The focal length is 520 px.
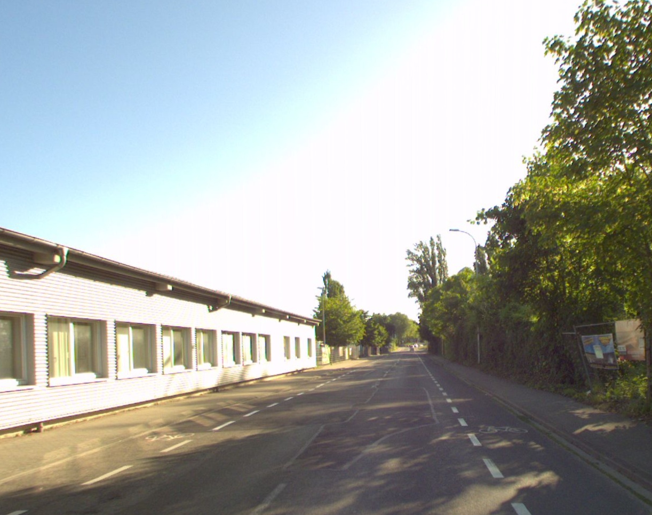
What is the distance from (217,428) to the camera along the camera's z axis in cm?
1076

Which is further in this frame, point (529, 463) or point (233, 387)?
point (233, 387)

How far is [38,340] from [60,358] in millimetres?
1391

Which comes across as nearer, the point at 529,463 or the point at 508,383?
the point at 529,463

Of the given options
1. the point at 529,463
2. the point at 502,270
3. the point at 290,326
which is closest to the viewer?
the point at 529,463

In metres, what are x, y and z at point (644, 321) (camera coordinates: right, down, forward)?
(6.35, 1.20, 9.44)

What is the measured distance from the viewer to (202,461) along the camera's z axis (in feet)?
25.0

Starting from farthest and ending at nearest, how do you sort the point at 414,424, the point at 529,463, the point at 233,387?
the point at 233,387, the point at 414,424, the point at 529,463

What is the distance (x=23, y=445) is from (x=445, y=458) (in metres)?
7.78

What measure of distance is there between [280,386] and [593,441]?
18.3 meters

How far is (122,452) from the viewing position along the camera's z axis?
353 inches

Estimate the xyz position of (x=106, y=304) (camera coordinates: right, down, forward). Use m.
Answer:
(-5.34, 1.25, 13.85)

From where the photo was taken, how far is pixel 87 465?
8.03 m

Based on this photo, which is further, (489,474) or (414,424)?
(414,424)

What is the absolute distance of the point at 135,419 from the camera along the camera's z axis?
13.1m

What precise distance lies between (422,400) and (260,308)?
13028mm

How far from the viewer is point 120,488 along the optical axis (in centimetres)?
627

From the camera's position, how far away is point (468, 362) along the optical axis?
36555mm

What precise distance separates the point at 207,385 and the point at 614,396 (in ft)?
45.8

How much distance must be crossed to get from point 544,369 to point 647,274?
7.54 metres

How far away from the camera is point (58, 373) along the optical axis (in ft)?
41.2

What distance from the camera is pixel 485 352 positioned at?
26569 millimetres

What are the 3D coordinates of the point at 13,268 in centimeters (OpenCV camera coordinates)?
(-585, 31, 1102)
